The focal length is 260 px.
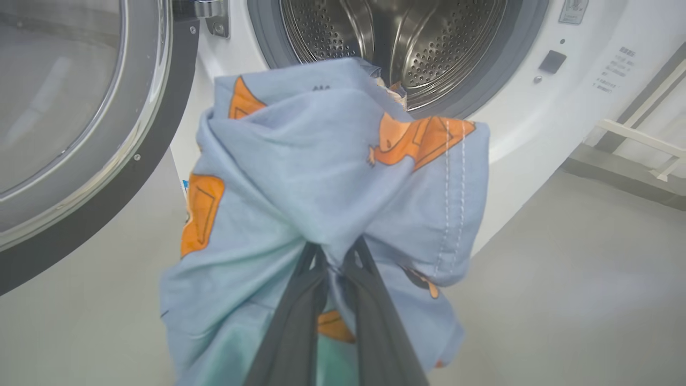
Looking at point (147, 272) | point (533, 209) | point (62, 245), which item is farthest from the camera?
point (533, 209)

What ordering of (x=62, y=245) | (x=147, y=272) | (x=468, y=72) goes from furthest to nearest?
(x=147, y=272)
(x=468, y=72)
(x=62, y=245)

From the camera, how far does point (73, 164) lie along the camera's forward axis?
0.578ft

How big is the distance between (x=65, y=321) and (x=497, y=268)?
0.89 m

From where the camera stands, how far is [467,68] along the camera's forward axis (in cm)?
35.1

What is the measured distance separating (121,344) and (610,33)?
757mm

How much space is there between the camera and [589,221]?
3.071 feet

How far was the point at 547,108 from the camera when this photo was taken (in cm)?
32.3

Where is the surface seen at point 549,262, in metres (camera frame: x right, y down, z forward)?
(0.591, 0.218, 0.720)

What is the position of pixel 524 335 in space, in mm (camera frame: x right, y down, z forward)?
(391, 319, 537)

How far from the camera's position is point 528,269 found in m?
0.69

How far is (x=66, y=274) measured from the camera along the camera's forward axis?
0.44 m

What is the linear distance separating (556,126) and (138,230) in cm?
74.7

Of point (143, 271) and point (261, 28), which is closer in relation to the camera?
point (261, 28)

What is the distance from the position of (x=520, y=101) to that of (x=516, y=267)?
535 millimetres

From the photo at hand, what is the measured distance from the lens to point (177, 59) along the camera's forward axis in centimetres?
26.9

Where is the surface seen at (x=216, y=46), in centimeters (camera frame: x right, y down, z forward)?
(-16.2, -18.1, 33.5)

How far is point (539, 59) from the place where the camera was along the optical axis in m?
0.30

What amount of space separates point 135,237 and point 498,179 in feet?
2.22

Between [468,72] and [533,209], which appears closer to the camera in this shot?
[468,72]

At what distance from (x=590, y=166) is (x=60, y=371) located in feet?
6.10

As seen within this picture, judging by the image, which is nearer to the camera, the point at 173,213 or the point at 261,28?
the point at 261,28

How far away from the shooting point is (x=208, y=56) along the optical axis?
0.34 m
